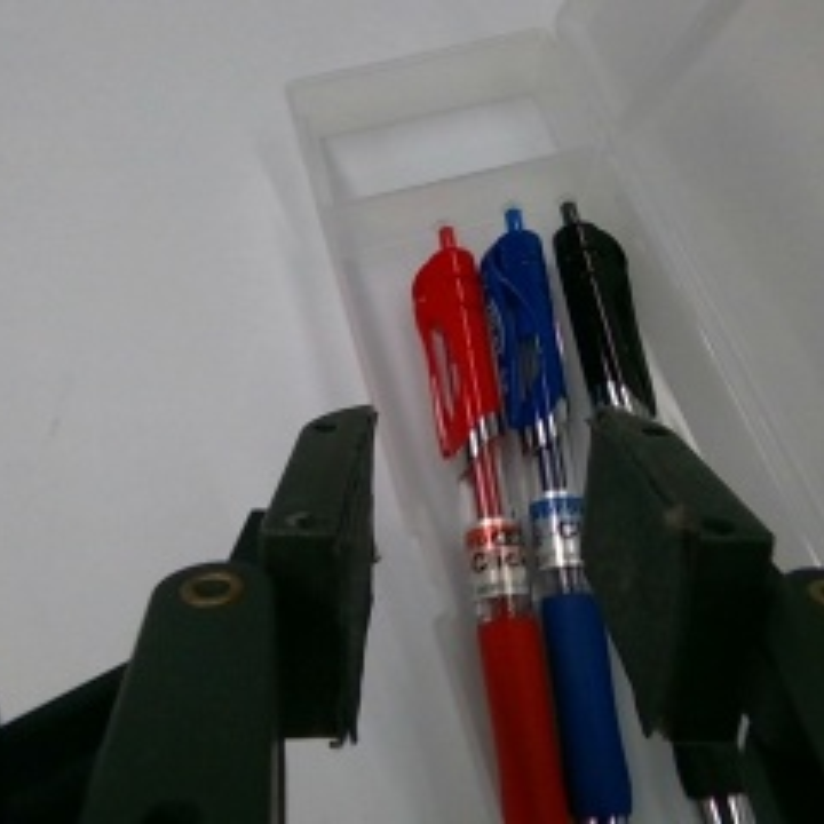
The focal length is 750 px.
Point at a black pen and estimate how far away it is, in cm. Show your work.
Location: (599, 310)
Endpoints: (572, 316), (632, 303)
Size in pixels = √((632 − 572)² + (316 − 303)²) = 61 px
True size ≈ 1.4 cm
Depth = focal length × true size / size in pixels = 750 × 1.4 / 61 = 17.2 cm
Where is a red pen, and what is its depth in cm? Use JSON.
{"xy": [478, 427], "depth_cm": 15.6}
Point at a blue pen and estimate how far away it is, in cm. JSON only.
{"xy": [540, 451], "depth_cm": 15.6}
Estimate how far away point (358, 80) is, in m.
0.193
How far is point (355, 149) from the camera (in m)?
0.205
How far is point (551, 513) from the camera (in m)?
0.149
